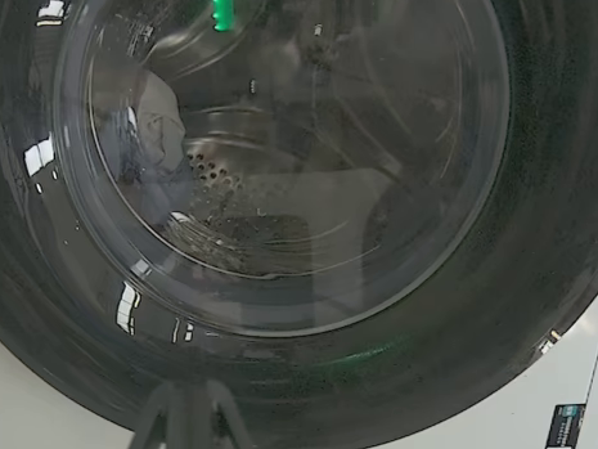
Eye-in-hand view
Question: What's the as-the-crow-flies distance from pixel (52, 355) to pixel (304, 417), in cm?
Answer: 18.9

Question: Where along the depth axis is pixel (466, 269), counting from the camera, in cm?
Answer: 44.2

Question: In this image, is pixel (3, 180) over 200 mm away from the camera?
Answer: Yes.

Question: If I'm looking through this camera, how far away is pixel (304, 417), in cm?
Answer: 45.8

